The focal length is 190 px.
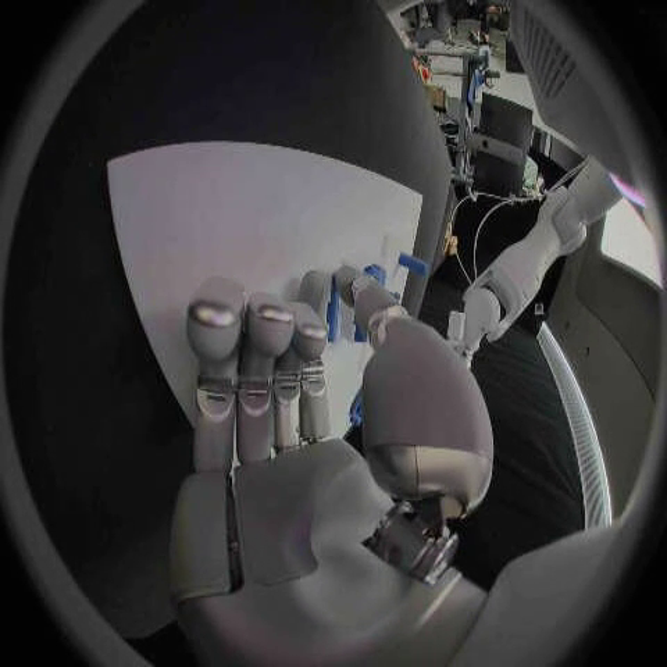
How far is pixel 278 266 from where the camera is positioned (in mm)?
113

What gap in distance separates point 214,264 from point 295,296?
0.06m

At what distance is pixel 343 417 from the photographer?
0.34 metres

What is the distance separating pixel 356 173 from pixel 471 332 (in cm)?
36.3

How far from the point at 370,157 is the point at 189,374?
20.2cm

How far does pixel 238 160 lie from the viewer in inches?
2.73

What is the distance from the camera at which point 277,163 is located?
0.09m

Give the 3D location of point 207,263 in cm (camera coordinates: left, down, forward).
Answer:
(5.9, -2.7, 7.8)

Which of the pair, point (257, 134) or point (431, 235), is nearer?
point (257, 134)

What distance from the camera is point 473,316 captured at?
328mm

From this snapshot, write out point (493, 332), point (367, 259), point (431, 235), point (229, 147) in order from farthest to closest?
point (431, 235)
point (493, 332)
point (367, 259)
point (229, 147)

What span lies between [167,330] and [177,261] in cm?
2.7

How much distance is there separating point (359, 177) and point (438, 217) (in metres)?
0.48

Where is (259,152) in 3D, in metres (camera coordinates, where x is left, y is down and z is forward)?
(0.036, -0.075, 0.075)

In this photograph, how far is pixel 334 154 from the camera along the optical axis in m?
0.11

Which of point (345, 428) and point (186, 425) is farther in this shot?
point (345, 428)

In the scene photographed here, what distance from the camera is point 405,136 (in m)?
0.18

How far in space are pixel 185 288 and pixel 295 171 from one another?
81 millimetres

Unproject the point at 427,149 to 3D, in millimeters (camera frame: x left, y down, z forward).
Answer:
(-177, -263, 245)

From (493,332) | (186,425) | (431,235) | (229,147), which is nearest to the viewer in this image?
(229,147)

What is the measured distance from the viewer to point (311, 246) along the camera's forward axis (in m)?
0.13

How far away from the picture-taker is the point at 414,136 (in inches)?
7.75

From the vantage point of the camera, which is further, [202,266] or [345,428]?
[345,428]
